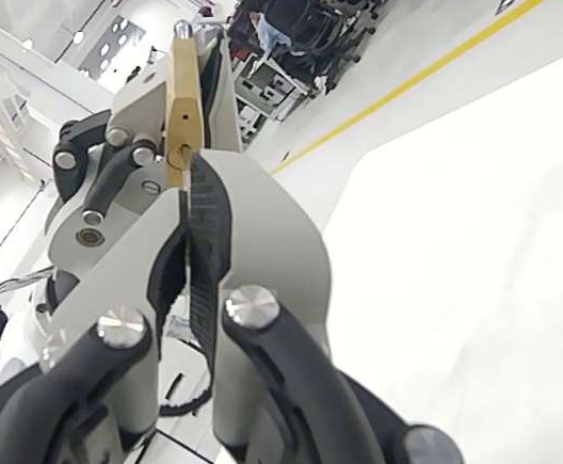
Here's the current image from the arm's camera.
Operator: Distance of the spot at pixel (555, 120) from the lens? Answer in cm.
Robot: I'd estimate 44.4 centimeters.
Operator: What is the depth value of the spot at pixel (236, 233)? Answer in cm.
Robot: Roughly 10.6 centimeters from the viewpoint.
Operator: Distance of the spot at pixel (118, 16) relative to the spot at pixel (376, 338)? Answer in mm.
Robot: Close to 7746 millimeters.
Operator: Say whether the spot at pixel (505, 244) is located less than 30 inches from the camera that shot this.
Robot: Yes
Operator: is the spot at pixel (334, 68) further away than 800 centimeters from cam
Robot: No
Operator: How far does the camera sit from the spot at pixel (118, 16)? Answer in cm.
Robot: Its depth is about 705.6 centimeters.
